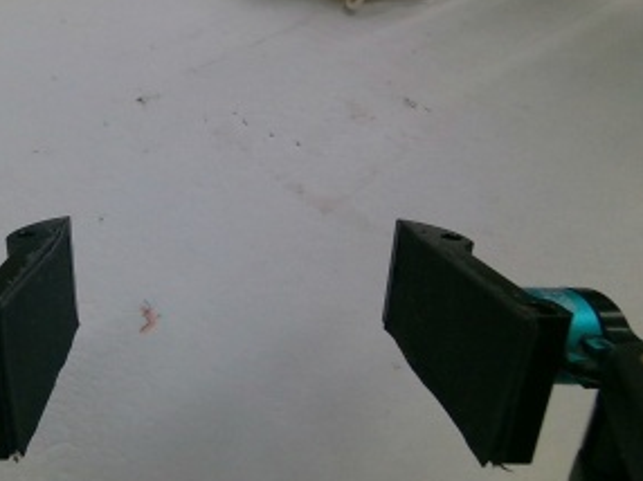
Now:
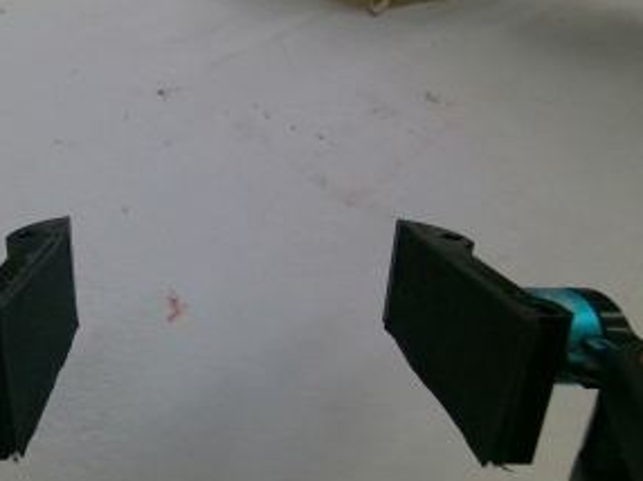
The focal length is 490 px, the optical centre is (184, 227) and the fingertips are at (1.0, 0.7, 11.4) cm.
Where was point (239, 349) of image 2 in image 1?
[211, 360]
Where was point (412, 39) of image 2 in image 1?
[392, 43]
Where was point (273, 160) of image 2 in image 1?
[250, 168]
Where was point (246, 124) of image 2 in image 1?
[224, 131]
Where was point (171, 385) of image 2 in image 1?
[143, 397]
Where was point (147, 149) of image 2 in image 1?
[125, 157]
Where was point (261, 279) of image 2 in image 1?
[236, 289]
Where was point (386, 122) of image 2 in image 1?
[364, 128]
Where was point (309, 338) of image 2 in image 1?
[281, 348]
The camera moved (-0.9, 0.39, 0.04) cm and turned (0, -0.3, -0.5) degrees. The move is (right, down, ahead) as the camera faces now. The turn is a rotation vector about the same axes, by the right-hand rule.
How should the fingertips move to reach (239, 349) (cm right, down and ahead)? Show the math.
Match in image 1: (211, 360)
Lens distortion: small
Without the rotation = (211, 360) rotated by (0, 0.3, 0.5) degrees = (212, 360)
Parallax in x = 212 - 239 = -27 px
Pixels from centre = 212 - 184 = 28 px
Depth = (focal length * move right - pixels from centre * move ahead) / parallax = (490 * (-0.9) - 28 * 0.04) / (-27) = (-441 - 1.12) / (-27) = -442.12 / (-27) = 16.4 cm
Right of the camera = (x - centre x) * depth / focal length = (239 - 184) * 16.4 / 490 = 1.8 cm
Down from the camera = (y - centre y) * depth / focal length = (349 - 227) * 16.4 / 490 = 4.1 cm
Offset = (right, down, depth) - fingertips = (1.8, 4.1, 16.4) - (1.0, 0.7, 11.4) = (0.8, 3.4, 5.0) cm
Would the fingertips close on that exact spot? no
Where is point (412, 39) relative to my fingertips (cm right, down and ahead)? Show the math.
Match in image 1: (392, 43)
Lens distortion: small
Without the rotation = (392, 43) rotated by (0, 0.3, 0.5) degrees = (397, 44)
Parallax in x = 397 - 412 = -15 px
Pixels from centre = 397 - 184 = 213 px
Depth = (focal length * move right - pixels from centre * move ahead) / parallax = (490 * (-0.9) - 213 * 0.04) / (-15) = (-441 - 8.52) / (-15) = -449.52 / (-15) = 30.0 cm
Right of the camera ~ 14.1 cm
Down from the camera ~ -11.6 cm
Offset = (right, down, depth) - fingertips = (14.1, -11.6, 30.0) - (1.0, 0.7, 11.4) = (13.1, -12.3, 18.6) cm
Would the fingertips close on that exact spot? no
